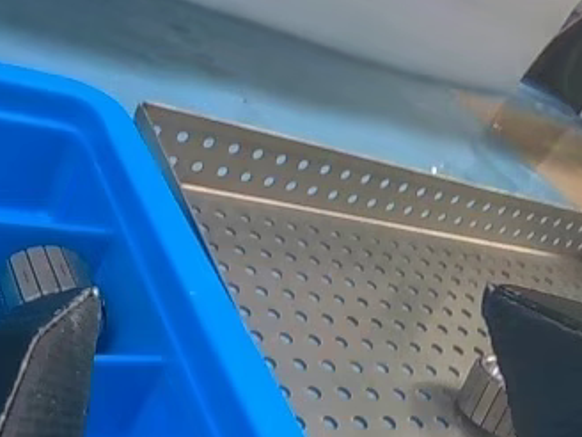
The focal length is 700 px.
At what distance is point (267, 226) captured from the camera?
374mm

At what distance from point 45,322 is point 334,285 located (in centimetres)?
28.1

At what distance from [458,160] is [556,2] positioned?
331mm

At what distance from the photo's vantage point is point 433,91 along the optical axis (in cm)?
80.3

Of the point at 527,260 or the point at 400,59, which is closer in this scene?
the point at 527,260

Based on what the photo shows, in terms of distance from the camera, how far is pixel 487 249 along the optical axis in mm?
489

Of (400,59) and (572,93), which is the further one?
(572,93)

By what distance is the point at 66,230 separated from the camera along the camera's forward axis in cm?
21.2

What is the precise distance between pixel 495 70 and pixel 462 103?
0.093 m

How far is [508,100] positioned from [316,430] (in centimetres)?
77.1

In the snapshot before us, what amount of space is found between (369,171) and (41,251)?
0.813ft

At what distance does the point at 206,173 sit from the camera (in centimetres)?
37.1

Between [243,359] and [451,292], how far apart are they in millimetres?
258

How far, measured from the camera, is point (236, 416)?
16.3 centimetres

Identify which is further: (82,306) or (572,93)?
(572,93)

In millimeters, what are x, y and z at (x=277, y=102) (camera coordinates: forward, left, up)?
(541, 10, 88)

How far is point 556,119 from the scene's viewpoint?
991 millimetres

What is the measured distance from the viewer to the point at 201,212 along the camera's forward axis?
1.165 ft

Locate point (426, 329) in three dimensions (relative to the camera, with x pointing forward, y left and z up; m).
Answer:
(0.362, -0.069, -0.057)

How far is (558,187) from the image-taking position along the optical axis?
2.313ft

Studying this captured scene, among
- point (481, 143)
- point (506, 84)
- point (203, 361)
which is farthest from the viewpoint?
point (506, 84)

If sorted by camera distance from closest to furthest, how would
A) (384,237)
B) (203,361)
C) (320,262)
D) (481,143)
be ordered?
(203,361) → (320,262) → (384,237) → (481,143)

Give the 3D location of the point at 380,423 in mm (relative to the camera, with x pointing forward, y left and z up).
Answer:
(280, -36, -82)
